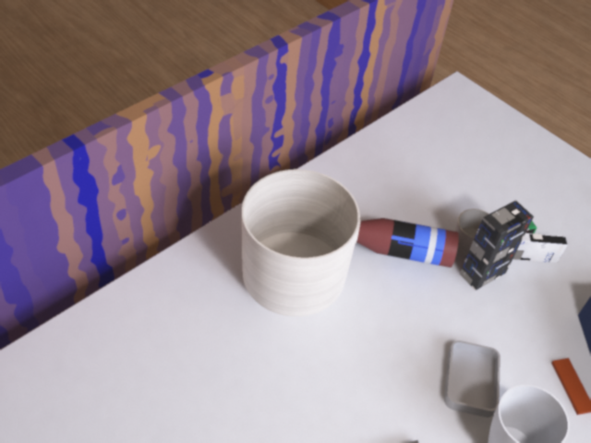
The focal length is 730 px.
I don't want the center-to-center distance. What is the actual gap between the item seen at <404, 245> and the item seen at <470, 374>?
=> 9.7 cm
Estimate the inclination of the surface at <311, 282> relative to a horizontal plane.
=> 89°
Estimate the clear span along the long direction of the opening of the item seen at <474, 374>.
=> 7.0 cm
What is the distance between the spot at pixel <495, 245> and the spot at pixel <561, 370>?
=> 14.9 cm
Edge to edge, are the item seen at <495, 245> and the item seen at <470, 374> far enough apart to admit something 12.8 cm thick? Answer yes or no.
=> No
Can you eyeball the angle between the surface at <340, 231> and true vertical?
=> 2°
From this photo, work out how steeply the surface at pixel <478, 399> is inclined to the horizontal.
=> 0°
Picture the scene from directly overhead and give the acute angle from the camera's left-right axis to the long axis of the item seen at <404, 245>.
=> 11°
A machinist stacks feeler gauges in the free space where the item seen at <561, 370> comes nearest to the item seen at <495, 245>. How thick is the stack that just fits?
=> 11.3 cm
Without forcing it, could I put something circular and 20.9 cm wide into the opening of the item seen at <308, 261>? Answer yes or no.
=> No
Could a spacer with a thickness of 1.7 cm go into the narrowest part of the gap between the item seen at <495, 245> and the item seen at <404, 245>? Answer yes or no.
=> No
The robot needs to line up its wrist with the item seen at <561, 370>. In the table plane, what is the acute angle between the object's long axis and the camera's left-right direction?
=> 77°
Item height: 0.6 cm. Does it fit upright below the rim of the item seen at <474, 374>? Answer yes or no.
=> Yes
